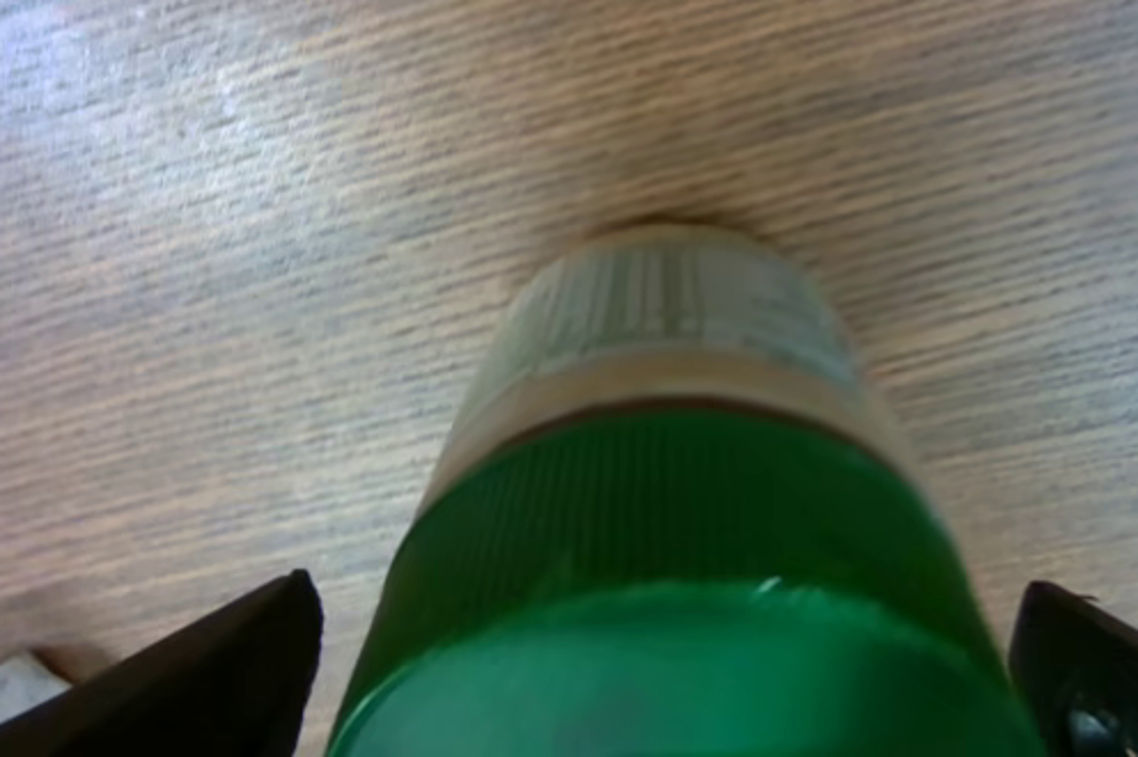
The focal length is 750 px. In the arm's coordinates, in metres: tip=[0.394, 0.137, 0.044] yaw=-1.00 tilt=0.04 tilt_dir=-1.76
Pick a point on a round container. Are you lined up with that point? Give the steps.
Round container: pixel (675, 588)
Spot straight below the gripper: (658, 394)
Error right in the image ≈ 0.000 m
Error up in the image ≈ 0.028 m, ignoring height (the point only appears below the landing spot because of the viewpoint)
Image right, in the arm's axes = (cos(yaw), sin(yaw)) = (cos(-1.00), sin(-1.00)) = (0.540, -0.841)
Image up, in the arm's axes = (-sin(yaw), cos(yaw)) = (0.841, 0.540)
Move = error right · image right + error up · image up = 0.000 · (0.540, -0.841) + 0.028 · (0.841, 0.540) = (0.024, 0.015) m
Target = tip + move = (0.394, 0.137) + (0.024, 0.015) = (0.418, 0.152) m
Distance to move = √(0.024² + 0.015²) = 0.028 m
Lined up (within 0.02 m)? 0.028 ≥ 0.02, so no
